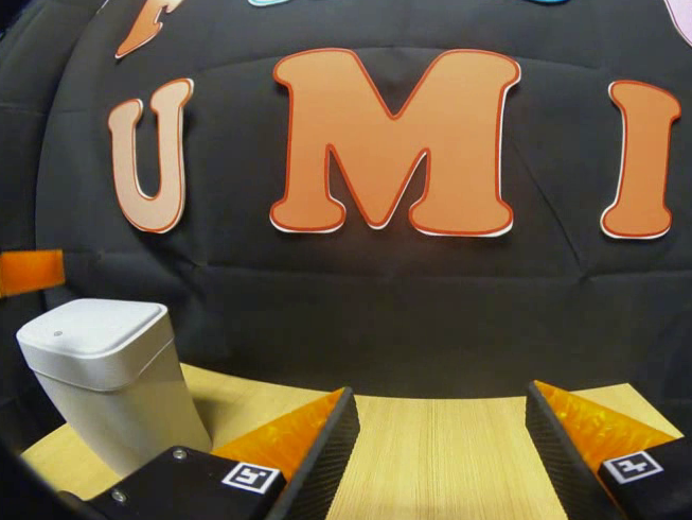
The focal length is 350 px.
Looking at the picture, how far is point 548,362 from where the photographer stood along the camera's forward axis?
1.756ft

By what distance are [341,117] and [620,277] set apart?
22.37 inches

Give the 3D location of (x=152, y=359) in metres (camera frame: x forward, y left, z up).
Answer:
(0.396, 0.274, -0.151)

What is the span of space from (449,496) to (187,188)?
0.717 meters

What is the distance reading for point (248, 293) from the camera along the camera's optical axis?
61.3 centimetres

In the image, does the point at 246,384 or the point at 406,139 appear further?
the point at 246,384

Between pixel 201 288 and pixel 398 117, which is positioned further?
pixel 201 288

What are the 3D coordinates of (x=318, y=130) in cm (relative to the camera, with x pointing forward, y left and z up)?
(49.8, 5.1, 22.6)

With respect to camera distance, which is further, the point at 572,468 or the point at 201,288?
the point at 201,288

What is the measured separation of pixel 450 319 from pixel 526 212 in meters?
0.238

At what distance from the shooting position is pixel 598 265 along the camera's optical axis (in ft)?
1.510

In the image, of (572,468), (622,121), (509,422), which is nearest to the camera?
(572,468)

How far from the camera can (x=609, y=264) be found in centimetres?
45.4

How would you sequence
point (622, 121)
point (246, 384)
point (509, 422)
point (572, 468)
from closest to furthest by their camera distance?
point (572, 468), point (622, 121), point (509, 422), point (246, 384)

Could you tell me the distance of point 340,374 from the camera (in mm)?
637

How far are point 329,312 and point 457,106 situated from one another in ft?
1.431

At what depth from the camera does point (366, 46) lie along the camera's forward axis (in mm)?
445

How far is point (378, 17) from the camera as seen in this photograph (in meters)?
0.427

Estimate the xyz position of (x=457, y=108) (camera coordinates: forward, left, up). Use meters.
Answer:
(0.441, -0.155, 0.256)

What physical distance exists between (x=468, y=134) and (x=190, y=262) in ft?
1.798

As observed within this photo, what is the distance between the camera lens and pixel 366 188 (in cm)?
50.8

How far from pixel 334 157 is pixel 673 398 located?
3.296 feet

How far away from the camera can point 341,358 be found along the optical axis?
62.2cm
